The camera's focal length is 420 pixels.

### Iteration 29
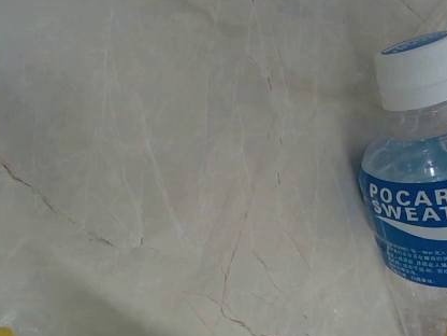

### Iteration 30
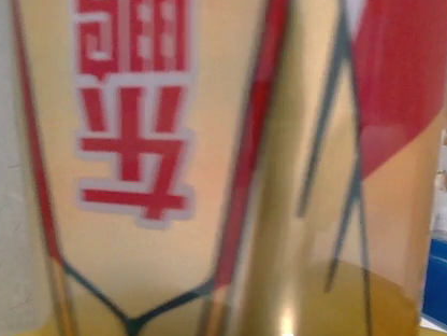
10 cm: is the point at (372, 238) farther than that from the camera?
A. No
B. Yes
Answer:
A
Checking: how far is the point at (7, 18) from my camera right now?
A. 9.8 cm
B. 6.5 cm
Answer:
A
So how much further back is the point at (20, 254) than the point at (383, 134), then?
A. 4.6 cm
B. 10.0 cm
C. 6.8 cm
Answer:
A
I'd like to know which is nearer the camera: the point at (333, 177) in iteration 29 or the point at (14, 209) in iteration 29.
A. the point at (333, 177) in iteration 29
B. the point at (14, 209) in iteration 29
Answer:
B
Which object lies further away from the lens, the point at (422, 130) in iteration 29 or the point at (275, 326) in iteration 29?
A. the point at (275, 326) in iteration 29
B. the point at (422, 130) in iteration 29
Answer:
A
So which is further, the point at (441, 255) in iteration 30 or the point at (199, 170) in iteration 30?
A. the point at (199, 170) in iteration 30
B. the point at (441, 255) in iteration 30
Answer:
B
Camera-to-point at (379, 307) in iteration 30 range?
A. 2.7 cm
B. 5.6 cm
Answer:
B
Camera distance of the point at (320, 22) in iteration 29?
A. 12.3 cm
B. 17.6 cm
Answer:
B
